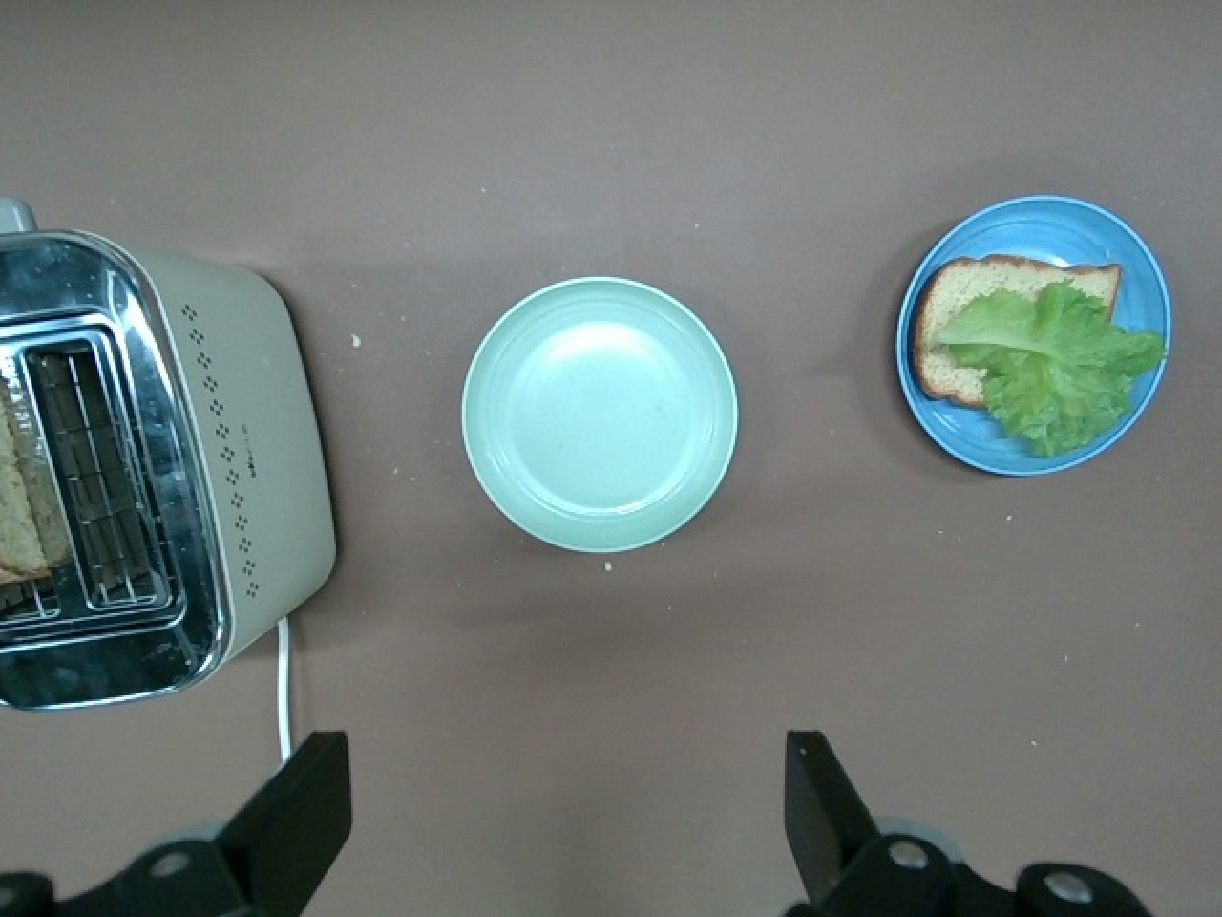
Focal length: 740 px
Would pulling the leaf at <1062, 367> toward the toaster at <159, 411> mean dragging it to the left in the image? -> yes
Which side should I shove the leaf at <1062, 367> from, left or right, so it slides out of the frame across the more distant side edge? -> right
